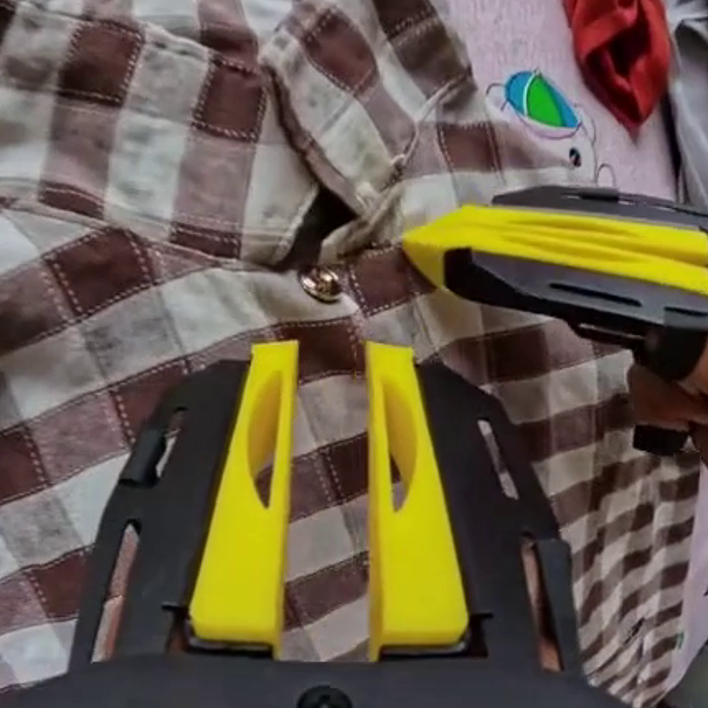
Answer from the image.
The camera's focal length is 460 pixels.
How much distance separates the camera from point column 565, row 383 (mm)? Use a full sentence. Point column 565, row 383 lies at roughly 251 mm from the camera.
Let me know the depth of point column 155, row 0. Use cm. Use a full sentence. From the lens, point column 155, row 0 is about 15.5 cm away.
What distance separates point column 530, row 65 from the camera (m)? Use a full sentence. Along the camera's viewing axis, point column 530, row 65 is 0.268 m out.
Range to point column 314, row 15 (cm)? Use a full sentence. Seen from the camera, point column 314, row 15 lies at a depth of 16.4 cm.
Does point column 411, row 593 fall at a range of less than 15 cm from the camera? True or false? true
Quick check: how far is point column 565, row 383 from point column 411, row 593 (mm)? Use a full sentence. The segment joining point column 565, row 383 and point column 411, row 593 has a length of 216 mm.
